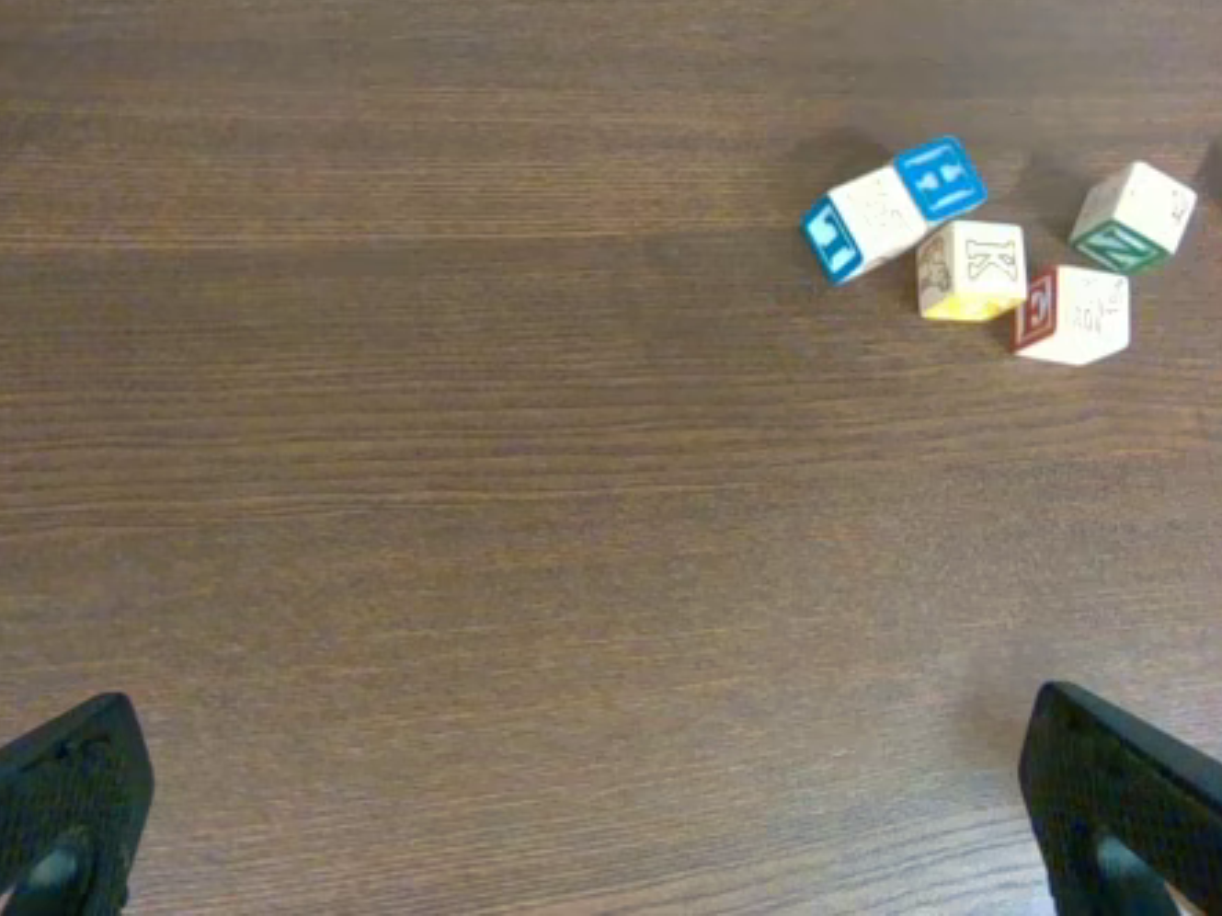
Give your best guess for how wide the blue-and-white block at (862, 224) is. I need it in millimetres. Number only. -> 40
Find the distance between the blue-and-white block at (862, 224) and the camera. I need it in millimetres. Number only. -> 344
